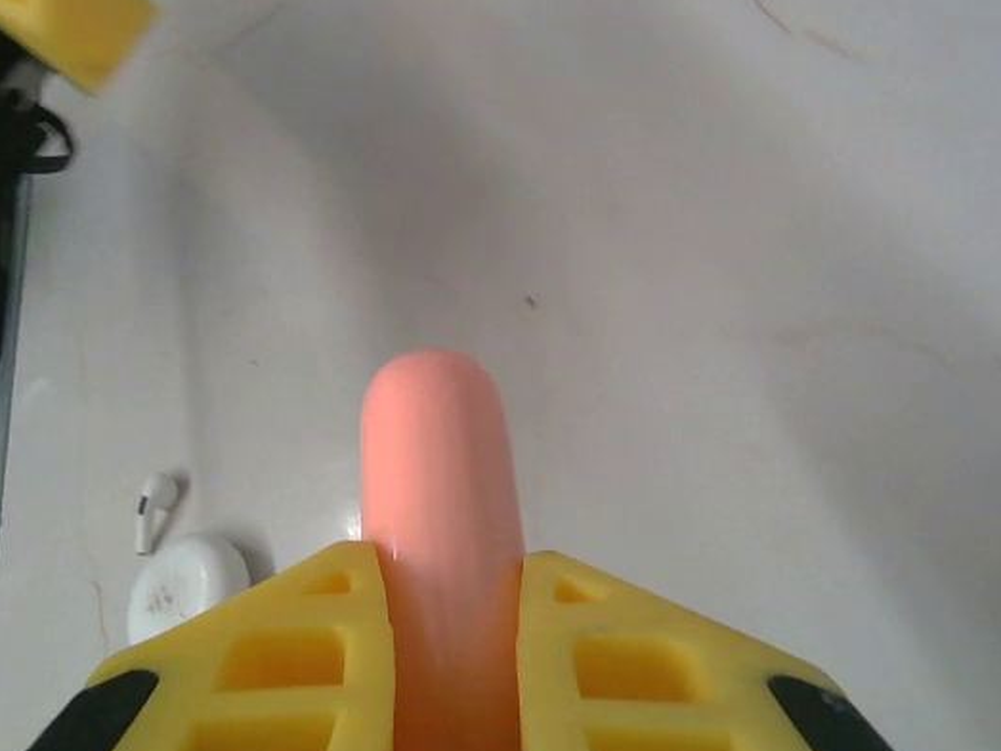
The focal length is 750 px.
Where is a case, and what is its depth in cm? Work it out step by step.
Position in the image: (440, 486)
Endpoints: (383, 566), (522, 563)
Size in the image = √((522 − 383)² + (566 − 563)²) = 139 px
Actual size ≈ 1.6 cm
Depth = focal length × actual size ÷ size in the image = 750 × 1.6 ÷ 139 = 8.6 cm
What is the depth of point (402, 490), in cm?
9.2
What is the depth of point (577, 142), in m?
0.297
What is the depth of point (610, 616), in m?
0.073
